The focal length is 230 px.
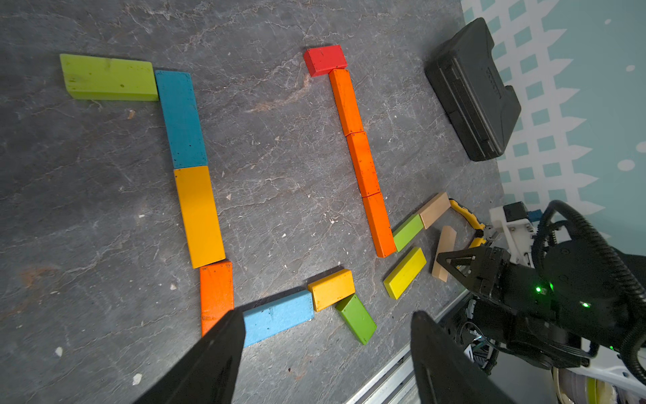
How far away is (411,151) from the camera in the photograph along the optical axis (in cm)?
41.2

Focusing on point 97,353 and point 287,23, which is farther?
point 287,23

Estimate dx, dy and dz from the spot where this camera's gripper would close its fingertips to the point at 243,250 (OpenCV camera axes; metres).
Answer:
(-0.090, 0.006, 0.153)

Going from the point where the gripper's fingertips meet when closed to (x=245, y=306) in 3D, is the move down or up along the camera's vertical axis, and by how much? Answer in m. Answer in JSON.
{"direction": "down", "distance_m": 0.061}

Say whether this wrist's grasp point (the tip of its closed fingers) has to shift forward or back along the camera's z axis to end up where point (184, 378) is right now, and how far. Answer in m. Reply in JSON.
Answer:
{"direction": "back", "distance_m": 0.034}

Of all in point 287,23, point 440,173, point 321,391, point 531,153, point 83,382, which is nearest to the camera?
point 83,382

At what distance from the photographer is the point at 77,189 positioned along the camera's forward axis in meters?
0.188

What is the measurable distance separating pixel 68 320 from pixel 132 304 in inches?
1.54

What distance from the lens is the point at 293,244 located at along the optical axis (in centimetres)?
27.8

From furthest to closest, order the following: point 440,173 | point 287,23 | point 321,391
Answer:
1. point 440,173
2. point 287,23
3. point 321,391

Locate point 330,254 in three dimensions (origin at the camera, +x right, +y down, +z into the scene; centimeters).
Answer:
(0.7, 7.4, 30.3)

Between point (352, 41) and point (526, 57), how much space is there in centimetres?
47.6

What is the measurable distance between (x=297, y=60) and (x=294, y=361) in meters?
0.359

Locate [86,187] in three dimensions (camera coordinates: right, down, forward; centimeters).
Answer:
(-20.2, -0.7, 19.0)

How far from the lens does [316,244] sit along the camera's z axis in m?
0.294

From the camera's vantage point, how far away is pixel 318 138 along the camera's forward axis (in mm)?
314

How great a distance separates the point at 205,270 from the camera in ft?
0.709

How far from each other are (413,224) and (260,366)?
0.285m

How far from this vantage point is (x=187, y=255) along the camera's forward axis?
0.222m

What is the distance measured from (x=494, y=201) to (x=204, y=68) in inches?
25.36

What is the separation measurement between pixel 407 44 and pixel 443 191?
0.279m

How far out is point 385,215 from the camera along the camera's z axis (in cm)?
34.3

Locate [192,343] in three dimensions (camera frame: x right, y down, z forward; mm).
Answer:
(-128, 132, 216)

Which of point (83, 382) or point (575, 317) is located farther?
point (575, 317)

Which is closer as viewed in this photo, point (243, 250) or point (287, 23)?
point (243, 250)

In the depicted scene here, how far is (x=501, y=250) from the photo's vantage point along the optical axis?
0.318 meters

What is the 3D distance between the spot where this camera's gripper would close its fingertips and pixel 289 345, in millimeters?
206
